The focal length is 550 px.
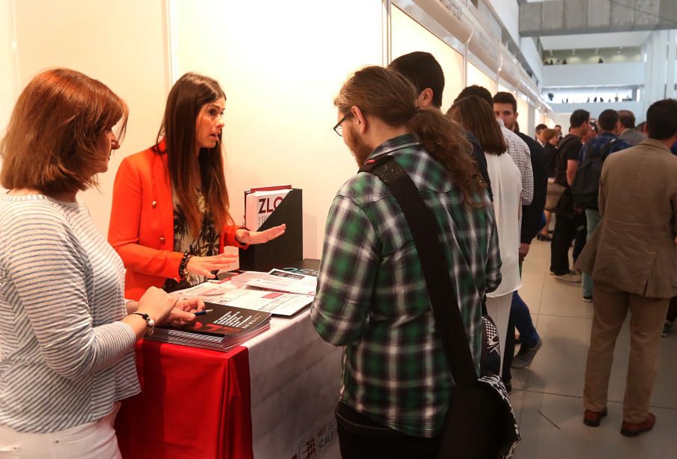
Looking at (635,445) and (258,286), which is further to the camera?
(635,445)

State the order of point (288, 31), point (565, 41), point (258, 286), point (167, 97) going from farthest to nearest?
point (565, 41) > point (288, 31) > point (167, 97) > point (258, 286)

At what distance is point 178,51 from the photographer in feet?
7.66

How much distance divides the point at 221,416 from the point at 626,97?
31042 millimetres

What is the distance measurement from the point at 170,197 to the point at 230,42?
1.09 meters

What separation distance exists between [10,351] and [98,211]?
3.66 ft

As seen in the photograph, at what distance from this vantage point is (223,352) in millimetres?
1251

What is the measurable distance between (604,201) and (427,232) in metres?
2.12

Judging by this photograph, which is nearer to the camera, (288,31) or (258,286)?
(258,286)

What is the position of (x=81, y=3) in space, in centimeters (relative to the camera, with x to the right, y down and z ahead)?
(-93, -82, 199)

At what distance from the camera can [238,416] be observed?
4.17ft

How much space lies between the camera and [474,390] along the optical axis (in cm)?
115

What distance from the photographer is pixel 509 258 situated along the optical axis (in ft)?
8.36

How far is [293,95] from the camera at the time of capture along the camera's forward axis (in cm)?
321

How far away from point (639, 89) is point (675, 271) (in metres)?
28.2

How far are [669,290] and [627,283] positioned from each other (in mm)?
177

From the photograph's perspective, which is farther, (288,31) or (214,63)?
(288,31)

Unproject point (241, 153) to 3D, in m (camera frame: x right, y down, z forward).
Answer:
(-0.49, -0.38, 2.77)

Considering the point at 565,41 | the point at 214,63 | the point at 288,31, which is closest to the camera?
the point at 214,63

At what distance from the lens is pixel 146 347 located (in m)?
1.32

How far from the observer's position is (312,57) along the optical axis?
338 cm

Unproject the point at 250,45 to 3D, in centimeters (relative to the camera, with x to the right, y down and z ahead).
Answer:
(-45, -93, 277)

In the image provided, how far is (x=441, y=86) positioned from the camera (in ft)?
7.53
